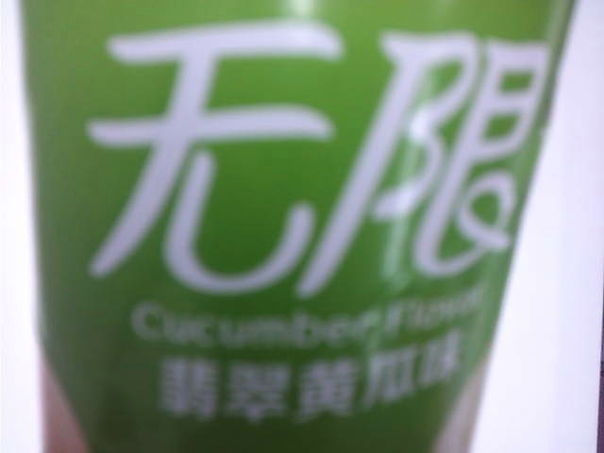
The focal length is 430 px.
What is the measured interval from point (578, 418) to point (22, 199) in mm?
327

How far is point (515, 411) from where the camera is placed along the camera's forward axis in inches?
9.34

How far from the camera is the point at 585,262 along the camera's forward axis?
235 millimetres

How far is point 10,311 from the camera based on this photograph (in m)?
0.234

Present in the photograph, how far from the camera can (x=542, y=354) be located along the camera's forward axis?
23.6 cm

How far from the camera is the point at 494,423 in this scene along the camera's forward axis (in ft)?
0.779

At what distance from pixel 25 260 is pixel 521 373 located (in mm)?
277

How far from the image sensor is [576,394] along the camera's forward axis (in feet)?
0.778

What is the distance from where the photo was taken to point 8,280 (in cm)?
23.4

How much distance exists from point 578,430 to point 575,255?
0.322ft

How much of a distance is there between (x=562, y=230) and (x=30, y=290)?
0.952 ft

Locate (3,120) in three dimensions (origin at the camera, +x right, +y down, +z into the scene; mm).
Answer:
(-164, -57, 230)

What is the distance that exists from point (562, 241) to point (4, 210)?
0.302 metres

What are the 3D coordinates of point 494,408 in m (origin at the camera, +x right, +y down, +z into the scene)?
(0.101, 0.099, 0.237)

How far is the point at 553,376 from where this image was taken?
0.776 feet

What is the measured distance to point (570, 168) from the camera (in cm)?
23.4

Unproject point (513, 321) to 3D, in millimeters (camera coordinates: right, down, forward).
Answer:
(111, 51, 235)

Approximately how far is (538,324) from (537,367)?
0.079ft
